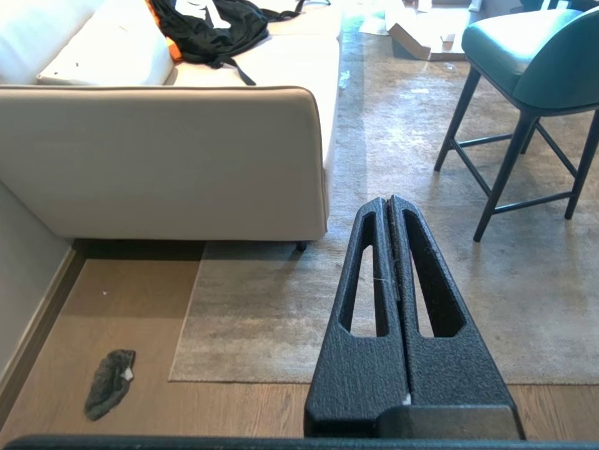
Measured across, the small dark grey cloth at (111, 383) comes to 10.6 cm.
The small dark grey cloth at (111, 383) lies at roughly 110.9 cm from the camera.
